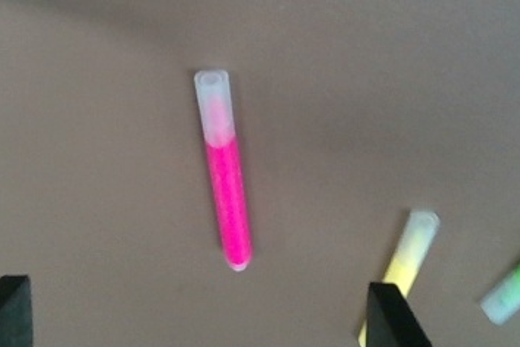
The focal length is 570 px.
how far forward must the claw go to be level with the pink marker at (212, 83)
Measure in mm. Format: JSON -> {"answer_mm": 101}
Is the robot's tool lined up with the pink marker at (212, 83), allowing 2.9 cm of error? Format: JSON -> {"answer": false}
